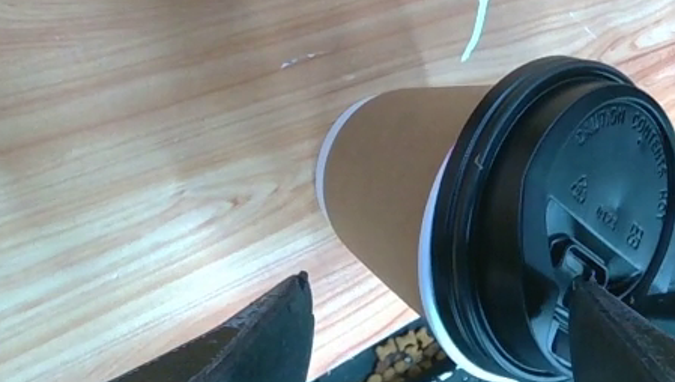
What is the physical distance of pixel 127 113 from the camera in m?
0.207

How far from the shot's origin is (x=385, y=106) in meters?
0.214

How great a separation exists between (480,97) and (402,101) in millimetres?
44

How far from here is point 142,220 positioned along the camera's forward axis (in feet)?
0.708

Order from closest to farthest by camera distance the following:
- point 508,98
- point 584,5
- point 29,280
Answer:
point 508,98, point 29,280, point 584,5

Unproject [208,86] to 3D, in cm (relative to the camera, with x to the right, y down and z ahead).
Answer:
(-4.0, -3.3, 21.6)

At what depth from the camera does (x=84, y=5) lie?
0.644 feet

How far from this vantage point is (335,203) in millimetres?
211

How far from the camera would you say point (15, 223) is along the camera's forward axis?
0.201 m

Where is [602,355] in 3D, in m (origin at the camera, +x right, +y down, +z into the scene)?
(0.047, 0.029, 0.109)

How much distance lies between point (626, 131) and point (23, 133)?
165 mm

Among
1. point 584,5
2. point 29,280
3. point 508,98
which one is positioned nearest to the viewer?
point 508,98

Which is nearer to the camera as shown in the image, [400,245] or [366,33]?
[400,245]

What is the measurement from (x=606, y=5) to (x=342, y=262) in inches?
6.66

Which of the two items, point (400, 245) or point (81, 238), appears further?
point (81, 238)

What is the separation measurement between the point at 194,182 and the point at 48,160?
0.041 meters

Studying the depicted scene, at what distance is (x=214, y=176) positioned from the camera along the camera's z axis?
0.731 feet

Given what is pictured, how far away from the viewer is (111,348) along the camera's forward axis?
22.0 centimetres

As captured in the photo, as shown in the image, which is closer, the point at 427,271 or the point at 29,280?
the point at 427,271

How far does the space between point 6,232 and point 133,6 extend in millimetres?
73

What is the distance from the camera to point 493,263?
5.75 inches

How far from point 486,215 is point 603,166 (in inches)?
1.50

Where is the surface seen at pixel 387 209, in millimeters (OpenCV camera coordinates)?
(14, 5, 174)
